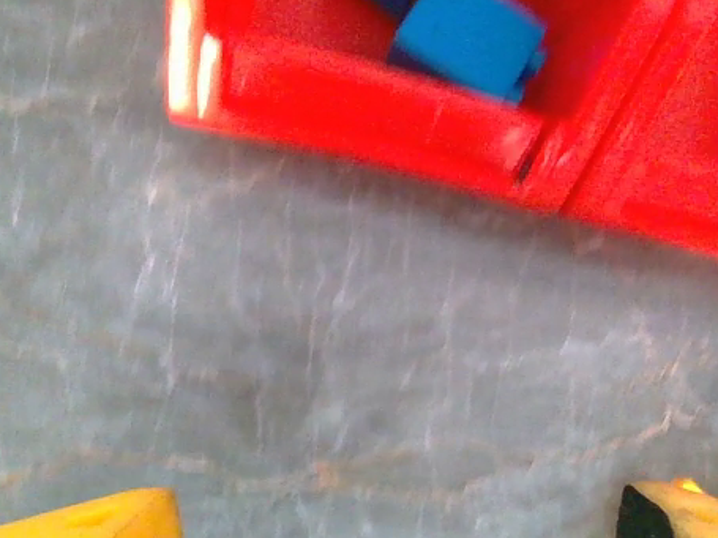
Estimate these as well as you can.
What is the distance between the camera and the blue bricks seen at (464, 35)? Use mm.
The depth of the blue bricks seen at (464, 35) is 188 millimeters.
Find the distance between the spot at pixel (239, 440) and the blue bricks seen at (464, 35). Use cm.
distance from the spot at pixel (239, 440) to the blue bricks seen at (464, 35) is roughly 14.3 centimeters
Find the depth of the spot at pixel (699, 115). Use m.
The distance between the lens and the spot at pixel (699, 115) is 0.231 meters.
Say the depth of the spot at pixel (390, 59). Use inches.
The spot at pixel (390, 59) has a depth from the camera of 7.8 inches.
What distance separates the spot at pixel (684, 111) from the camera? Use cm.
The range from the camera to the spot at pixel (684, 111) is 23.0 centimeters.
